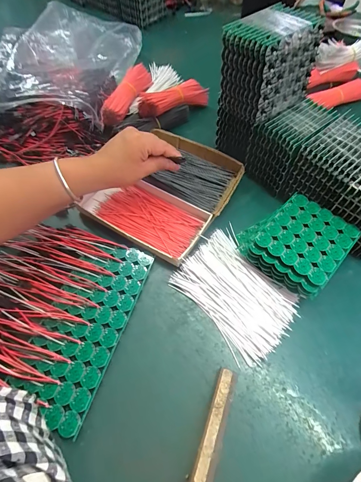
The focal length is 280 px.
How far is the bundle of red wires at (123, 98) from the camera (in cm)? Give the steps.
Opposite edges: (146, 68), (103, 123)
True size ≈ 13.0 cm
Size in the image = √((146 - 103)² + (123 - 68)²) = 70 px
Depth = focal length · true size / size in the image = 280 · 13.0 / 70 = 52.0 cm
